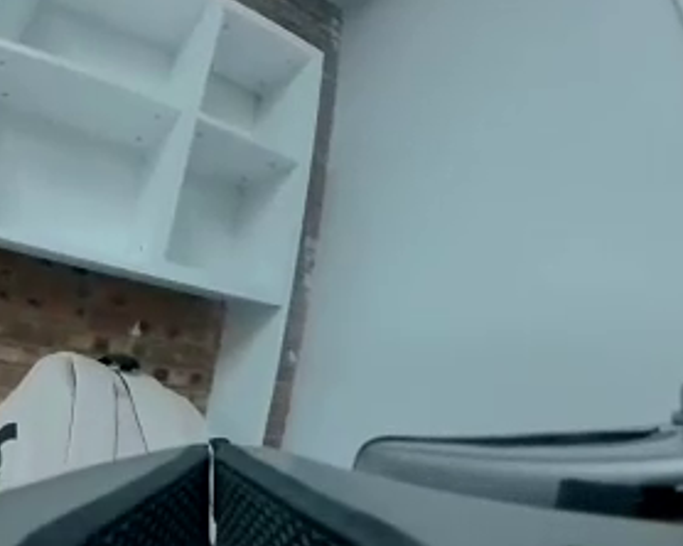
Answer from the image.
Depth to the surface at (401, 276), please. 0.999 m
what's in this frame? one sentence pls A tilted, upward view of empty white shelves on a brick wall next to a plain pale wall, with a white rounded object and some grey items along the bottom edge.
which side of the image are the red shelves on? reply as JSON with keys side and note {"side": "left", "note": "the shelves are white, not red"}
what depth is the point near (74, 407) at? 0.406 m
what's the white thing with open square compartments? It's a shelving unit.
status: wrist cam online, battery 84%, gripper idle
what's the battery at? 84%
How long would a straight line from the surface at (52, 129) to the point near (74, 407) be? 0.632 m
